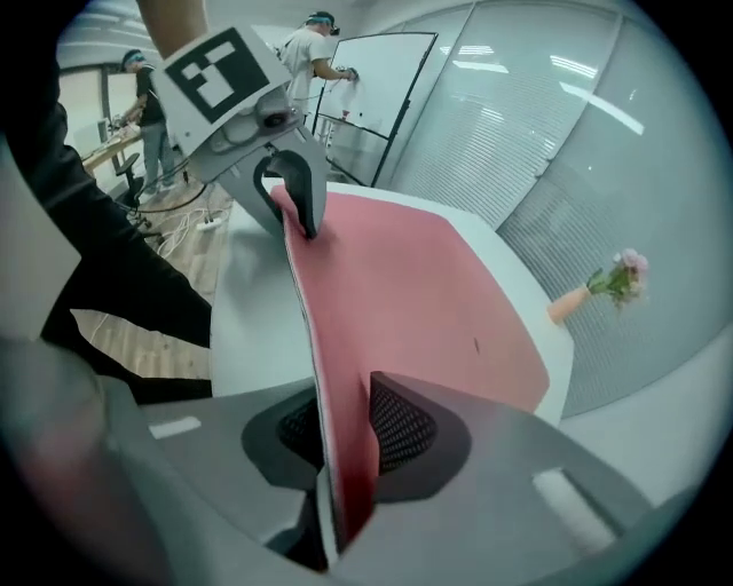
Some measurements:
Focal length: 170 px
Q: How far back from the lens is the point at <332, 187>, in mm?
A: 326 millimeters.
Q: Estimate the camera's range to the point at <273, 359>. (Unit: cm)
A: 12.2 centimeters.
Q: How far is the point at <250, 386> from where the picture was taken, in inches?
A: 4.1 inches.
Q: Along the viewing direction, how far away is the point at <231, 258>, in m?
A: 0.164 meters.
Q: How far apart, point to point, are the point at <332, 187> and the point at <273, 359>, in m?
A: 0.338 meters.
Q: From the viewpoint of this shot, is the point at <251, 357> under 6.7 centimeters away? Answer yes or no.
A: No.
